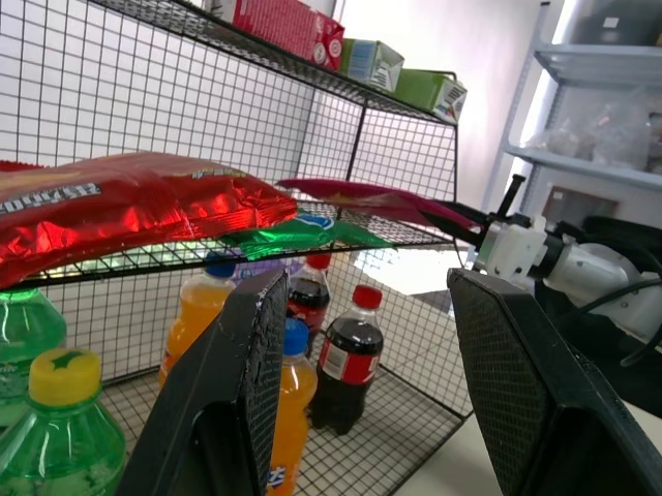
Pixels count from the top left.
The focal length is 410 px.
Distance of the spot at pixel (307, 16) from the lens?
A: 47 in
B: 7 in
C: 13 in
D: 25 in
C

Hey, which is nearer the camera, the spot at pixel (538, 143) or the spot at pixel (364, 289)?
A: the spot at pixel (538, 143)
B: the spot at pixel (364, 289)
B

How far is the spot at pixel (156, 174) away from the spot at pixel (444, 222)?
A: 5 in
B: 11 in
B

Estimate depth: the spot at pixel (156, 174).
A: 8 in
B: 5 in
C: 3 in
A

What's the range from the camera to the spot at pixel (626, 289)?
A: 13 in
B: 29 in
A

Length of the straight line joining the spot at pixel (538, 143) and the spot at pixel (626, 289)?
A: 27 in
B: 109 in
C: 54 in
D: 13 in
C

